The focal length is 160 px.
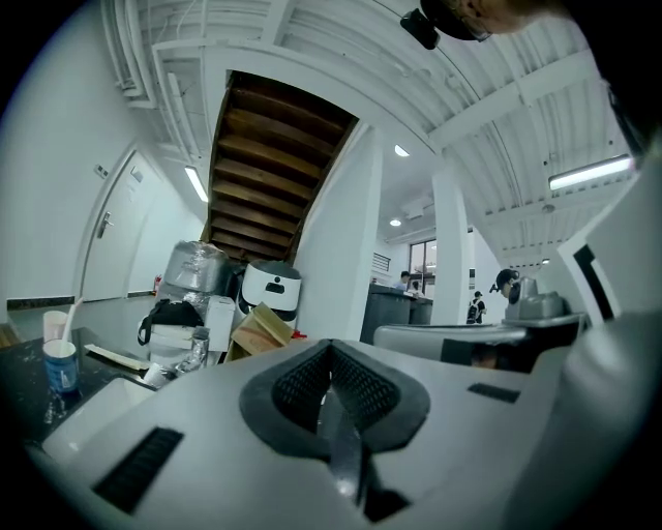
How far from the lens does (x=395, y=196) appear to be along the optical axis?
208.50 inches

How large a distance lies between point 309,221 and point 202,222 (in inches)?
146.00

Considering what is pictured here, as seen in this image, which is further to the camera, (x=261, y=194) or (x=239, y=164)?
(x=261, y=194)

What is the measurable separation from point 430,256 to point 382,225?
265.6 centimetres

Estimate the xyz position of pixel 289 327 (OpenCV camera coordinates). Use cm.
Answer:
(-30.6, 47.5, 109.8)

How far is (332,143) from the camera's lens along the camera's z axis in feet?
4.612

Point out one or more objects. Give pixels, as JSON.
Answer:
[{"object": "blue-banded cup", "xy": [58, 365]}]

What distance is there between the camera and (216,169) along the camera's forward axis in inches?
52.48

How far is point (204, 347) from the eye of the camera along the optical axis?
0.312m

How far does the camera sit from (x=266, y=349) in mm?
904

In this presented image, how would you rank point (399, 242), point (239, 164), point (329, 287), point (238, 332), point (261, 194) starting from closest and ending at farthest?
point (238, 332)
point (329, 287)
point (239, 164)
point (261, 194)
point (399, 242)

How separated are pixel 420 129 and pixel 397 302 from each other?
1547 millimetres

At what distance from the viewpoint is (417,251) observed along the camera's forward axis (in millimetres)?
6942

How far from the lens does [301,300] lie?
1.656 m

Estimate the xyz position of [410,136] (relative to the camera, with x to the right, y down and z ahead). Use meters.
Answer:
(0.723, -1.160, 1.088)

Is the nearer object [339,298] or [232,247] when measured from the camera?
[339,298]

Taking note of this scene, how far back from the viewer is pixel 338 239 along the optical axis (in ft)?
3.923

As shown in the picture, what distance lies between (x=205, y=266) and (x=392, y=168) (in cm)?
519.5
